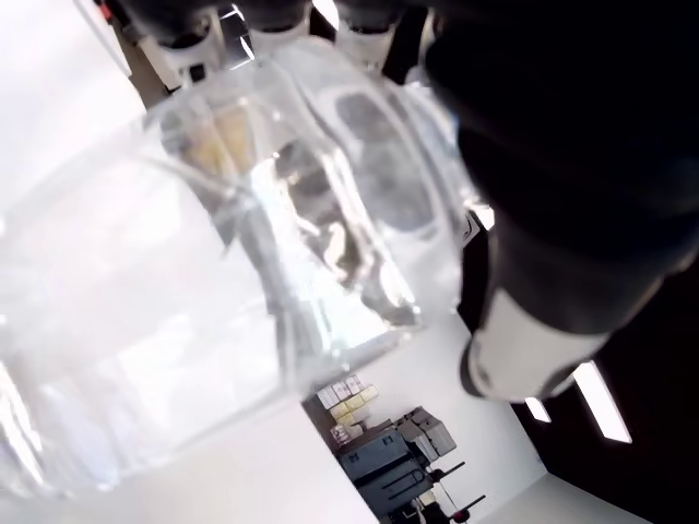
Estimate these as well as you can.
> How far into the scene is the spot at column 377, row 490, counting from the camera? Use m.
Roughly 3.967 metres
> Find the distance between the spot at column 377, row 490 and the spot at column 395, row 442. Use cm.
Roughly 51.9 centimetres
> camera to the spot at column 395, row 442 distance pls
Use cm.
Roughly 414.8 centimetres
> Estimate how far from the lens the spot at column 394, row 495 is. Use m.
Roughly 3.969 metres
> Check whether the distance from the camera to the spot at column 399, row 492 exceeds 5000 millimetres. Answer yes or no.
No
